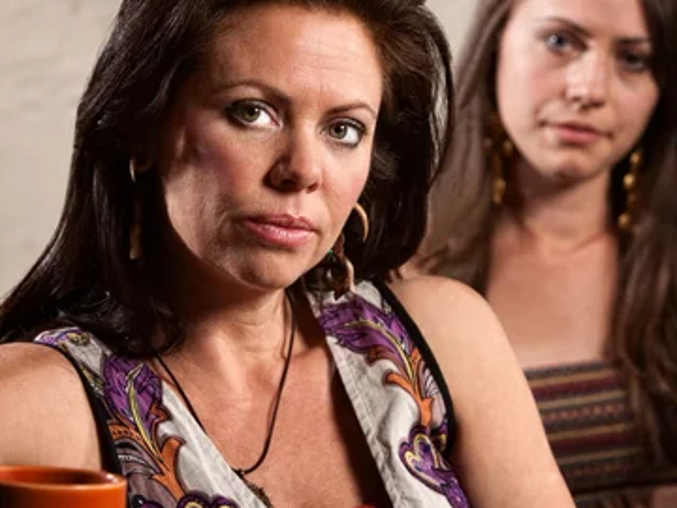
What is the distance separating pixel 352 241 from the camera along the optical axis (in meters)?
1.83

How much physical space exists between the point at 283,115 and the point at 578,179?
4.02 ft

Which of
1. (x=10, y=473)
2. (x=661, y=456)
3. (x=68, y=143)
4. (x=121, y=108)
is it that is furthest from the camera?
(x=68, y=143)

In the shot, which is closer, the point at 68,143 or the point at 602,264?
the point at 602,264

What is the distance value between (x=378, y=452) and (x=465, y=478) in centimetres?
12

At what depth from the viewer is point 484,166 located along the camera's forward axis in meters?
2.79

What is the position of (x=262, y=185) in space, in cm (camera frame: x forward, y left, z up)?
(158, 7, 6)

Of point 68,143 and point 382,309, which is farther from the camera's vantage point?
point 68,143

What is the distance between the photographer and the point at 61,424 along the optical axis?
1.53 metres

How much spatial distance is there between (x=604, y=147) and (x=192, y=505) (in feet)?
4.41

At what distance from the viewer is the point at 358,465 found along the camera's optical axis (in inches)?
67.2

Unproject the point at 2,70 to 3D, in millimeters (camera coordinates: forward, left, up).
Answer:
(3760, 744, 406)

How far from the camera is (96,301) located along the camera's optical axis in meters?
1.71

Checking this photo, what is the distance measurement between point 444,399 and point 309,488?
0.60ft

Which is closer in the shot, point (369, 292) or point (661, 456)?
point (369, 292)

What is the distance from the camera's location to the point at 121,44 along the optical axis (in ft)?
5.35

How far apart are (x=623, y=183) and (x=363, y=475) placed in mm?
1291

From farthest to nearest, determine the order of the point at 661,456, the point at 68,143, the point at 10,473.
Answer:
the point at 68,143
the point at 661,456
the point at 10,473

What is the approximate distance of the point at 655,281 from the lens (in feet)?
9.02

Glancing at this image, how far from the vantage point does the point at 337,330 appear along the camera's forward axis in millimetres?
1782

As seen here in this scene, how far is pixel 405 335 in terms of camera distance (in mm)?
1794

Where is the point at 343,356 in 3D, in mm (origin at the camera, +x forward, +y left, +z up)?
(1761, -5, -107)

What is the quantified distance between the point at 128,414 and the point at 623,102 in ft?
4.46
